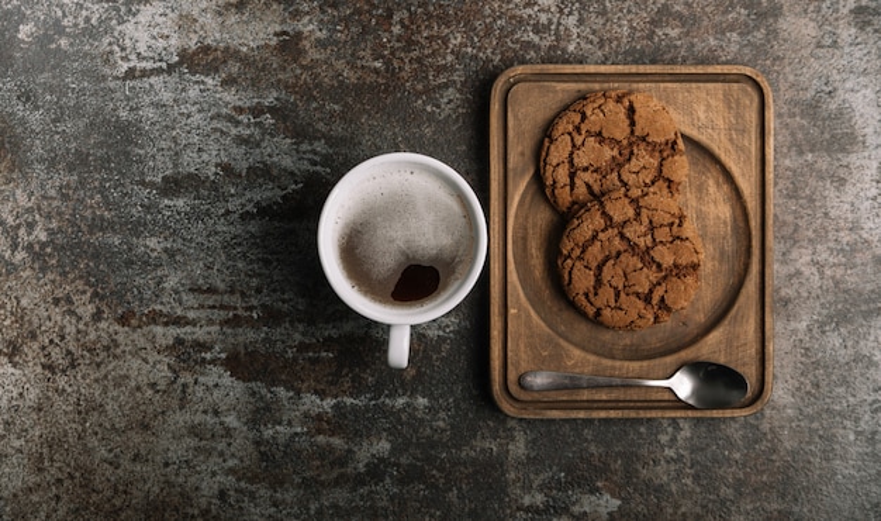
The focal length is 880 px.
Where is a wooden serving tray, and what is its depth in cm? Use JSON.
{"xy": [704, 197], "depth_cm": 54.2}
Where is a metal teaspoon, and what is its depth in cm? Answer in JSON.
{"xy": [683, 385], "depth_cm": 53.9}
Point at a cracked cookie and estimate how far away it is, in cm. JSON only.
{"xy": [611, 149], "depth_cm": 53.2}
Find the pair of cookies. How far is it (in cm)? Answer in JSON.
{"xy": [622, 209], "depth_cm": 52.5}
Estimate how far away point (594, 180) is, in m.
0.533
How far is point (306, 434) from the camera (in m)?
0.557
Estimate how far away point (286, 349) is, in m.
0.558
